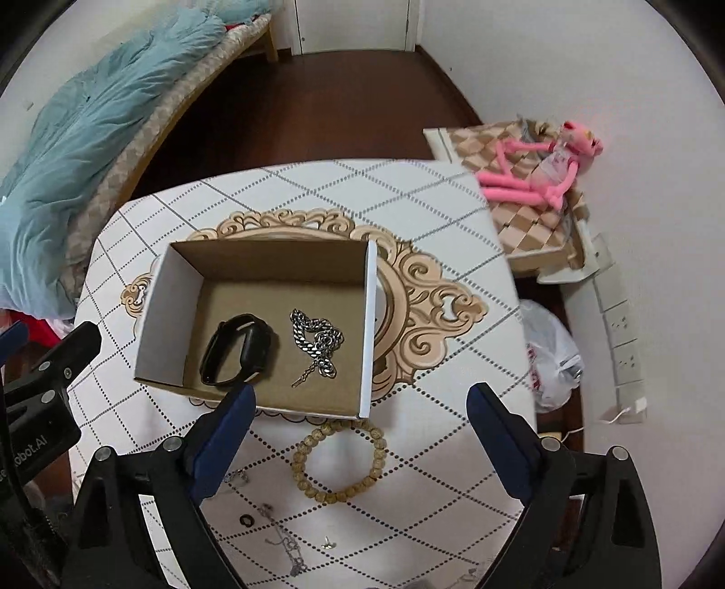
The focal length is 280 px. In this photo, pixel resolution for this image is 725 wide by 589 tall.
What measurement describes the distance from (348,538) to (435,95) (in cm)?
168.5

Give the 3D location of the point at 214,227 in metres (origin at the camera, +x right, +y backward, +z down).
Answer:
(-0.168, -0.280, -0.092)

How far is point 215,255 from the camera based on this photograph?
21.2 cm

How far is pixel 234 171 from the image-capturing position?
0.91 metres

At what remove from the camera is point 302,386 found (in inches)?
8.69

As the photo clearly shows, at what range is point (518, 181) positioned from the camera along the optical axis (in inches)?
22.40

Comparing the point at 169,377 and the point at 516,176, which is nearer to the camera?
the point at 169,377

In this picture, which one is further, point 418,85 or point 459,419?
point 418,85

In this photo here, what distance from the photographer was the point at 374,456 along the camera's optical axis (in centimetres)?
20.2

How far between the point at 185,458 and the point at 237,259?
0.19 metres

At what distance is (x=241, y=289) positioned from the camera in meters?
0.25

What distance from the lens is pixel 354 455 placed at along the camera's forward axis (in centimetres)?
20.3

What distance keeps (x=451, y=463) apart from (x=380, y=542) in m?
0.09

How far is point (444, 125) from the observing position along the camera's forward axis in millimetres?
1024

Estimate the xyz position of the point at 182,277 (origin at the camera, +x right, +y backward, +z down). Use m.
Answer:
(-0.161, -0.215, -0.028)

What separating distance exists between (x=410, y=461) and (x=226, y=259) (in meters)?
0.23

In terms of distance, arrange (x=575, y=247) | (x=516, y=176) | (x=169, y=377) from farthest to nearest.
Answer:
(x=516, y=176)
(x=575, y=247)
(x=169, y=377)
